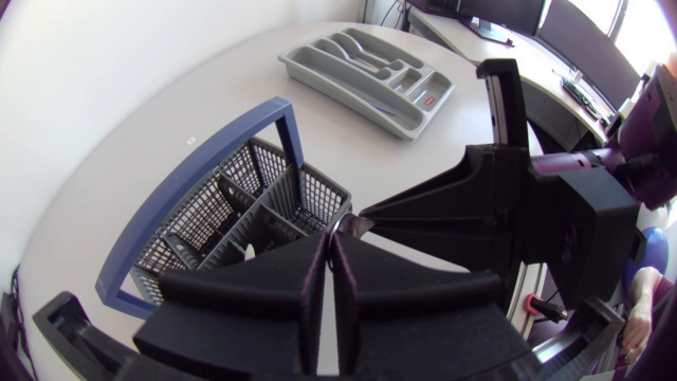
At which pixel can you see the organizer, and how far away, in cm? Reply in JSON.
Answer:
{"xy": [339, 96], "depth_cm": 47.8}

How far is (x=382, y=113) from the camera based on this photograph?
42.4 cm

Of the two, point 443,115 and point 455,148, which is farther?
point 443,115

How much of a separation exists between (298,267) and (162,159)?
470 millimetres

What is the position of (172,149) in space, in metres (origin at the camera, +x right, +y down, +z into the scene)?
(-0.315, -0.047, 0.412)

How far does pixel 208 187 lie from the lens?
25.3 cm

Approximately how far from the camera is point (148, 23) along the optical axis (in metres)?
0.385

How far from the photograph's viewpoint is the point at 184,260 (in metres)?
0.200

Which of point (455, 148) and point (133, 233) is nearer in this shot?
point (133, 233)

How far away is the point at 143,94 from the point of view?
489 millimetres

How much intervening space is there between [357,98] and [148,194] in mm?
434

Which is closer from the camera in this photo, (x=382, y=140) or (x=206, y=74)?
(x=382, y=140)

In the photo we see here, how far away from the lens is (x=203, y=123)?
0.454m

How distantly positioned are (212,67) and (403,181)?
59.0 cm

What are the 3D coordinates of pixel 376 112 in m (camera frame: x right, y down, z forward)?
(0.087, -0.110, 0.425)

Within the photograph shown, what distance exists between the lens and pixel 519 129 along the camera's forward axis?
0.095 metres

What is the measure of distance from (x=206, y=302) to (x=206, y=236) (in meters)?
0.287

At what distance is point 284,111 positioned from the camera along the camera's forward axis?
0.592 feet
